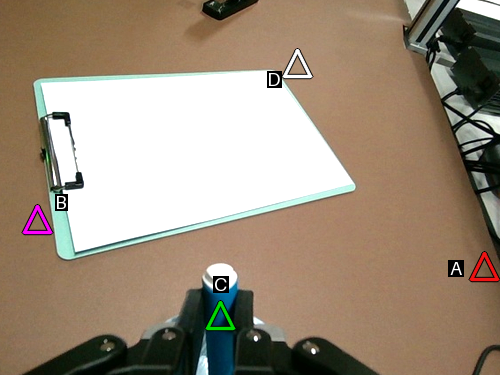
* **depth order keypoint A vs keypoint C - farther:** Keypoint A.
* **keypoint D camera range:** 0.53 m.
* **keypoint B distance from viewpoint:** 0.27 m.
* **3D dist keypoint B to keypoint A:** 0.45 m.
